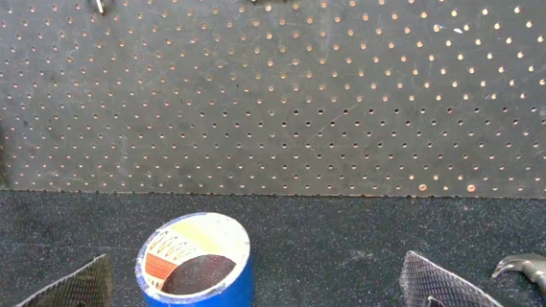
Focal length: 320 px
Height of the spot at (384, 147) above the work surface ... 63 millimeters.
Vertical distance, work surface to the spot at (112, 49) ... 176 millimeters.
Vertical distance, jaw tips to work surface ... 155 millimeters.
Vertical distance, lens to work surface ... 231 millimeters.
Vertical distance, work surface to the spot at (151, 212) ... 0 millimeters.
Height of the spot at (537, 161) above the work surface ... 46 millimeters.
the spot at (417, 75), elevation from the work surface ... 139 millimeters.
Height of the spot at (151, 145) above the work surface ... 66 millimeters.
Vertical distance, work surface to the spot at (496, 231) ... 0 millimeters.
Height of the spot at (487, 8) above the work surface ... 196 millimeters.
